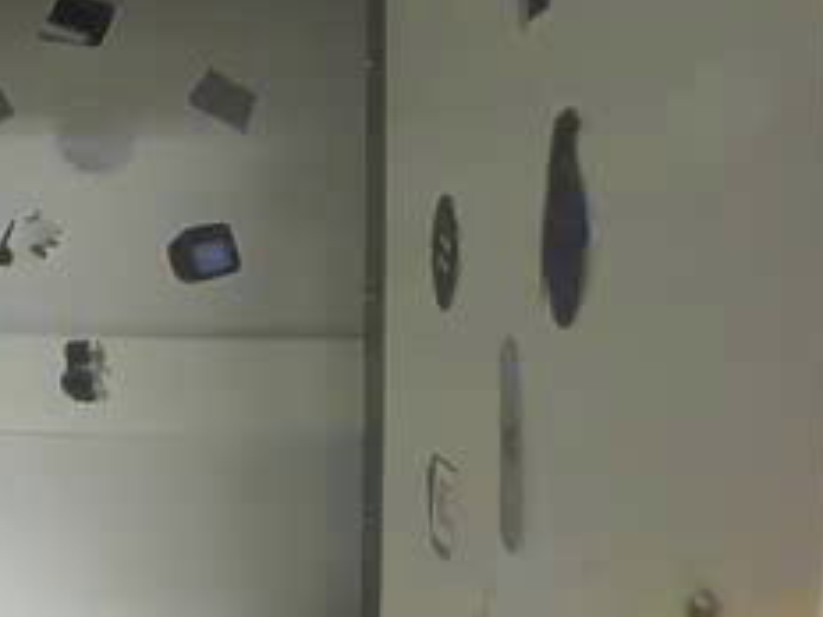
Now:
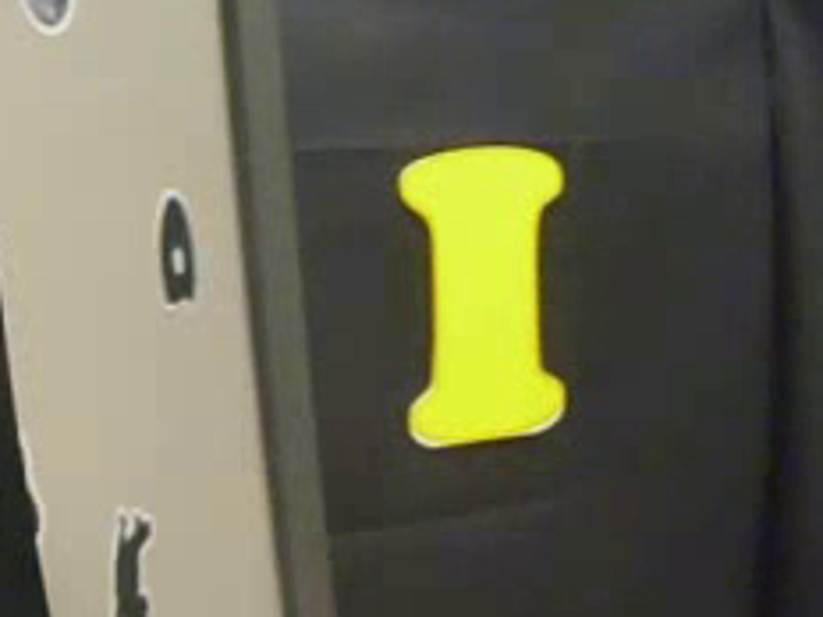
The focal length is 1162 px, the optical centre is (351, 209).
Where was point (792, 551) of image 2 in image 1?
out of view
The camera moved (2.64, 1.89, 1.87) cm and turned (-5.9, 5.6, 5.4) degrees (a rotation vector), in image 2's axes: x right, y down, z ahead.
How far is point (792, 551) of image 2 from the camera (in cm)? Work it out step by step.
Match in image 1: out of view, so can't triangulate
Depth by eye ≈ 104.5 cm
